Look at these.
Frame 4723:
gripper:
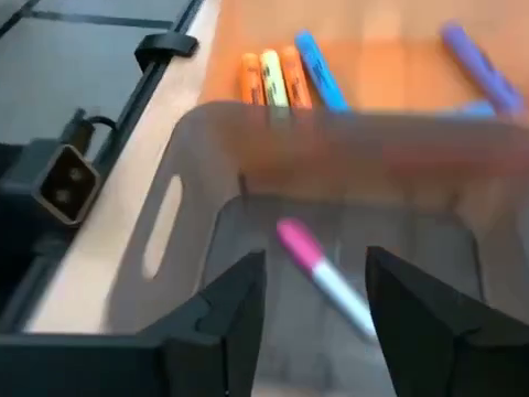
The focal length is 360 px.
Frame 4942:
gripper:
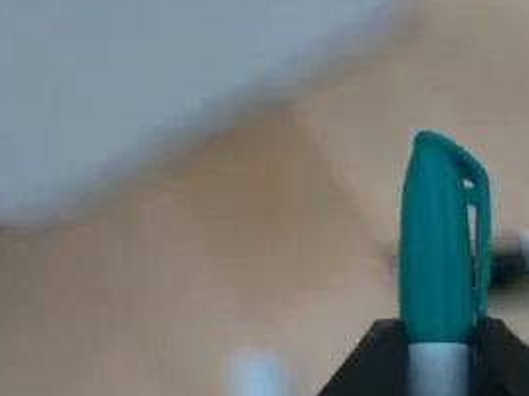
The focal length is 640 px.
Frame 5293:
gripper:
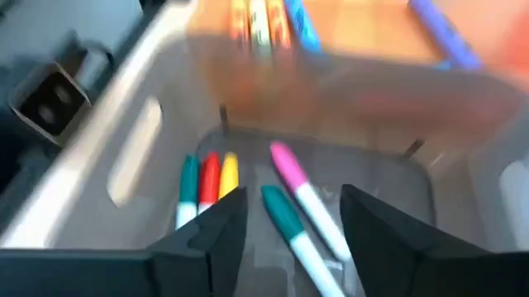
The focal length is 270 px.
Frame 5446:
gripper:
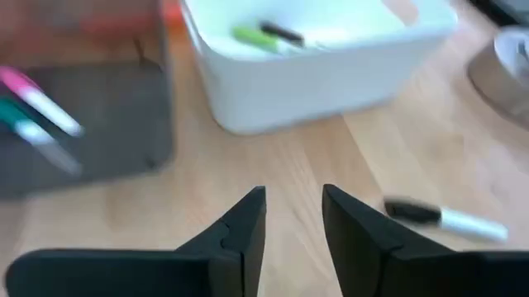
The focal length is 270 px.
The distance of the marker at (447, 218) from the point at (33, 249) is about 26.7 cm.
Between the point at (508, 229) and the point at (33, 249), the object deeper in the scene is the point at (508, 229).
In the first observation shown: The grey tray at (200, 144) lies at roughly 20.4 cm from the camera.
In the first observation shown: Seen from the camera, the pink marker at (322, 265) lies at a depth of 21.8 cm.
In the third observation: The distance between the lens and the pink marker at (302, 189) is 16.9 cm.
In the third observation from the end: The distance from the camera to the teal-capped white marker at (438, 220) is 10.8 cm.
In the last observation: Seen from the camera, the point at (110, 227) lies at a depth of 16.7 cm.
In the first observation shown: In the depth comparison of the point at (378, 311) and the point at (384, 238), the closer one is the point at (378, 311).
